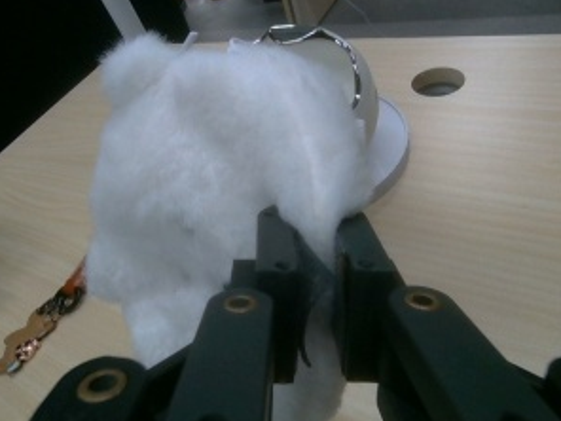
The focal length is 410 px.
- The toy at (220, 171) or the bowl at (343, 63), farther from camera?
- The bowl
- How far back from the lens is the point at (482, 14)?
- 1.641 m
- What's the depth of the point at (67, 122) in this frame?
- 0.577 m
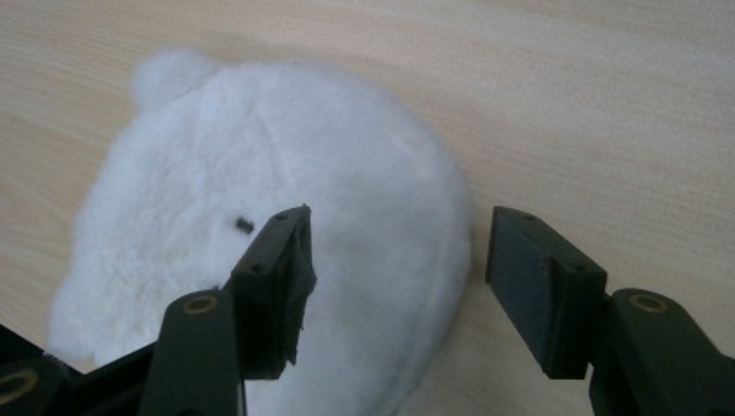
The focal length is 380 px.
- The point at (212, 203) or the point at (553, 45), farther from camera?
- The point at (212, 203)
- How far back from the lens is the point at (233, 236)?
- 0.162 m
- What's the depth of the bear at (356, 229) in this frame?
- 0.144 m
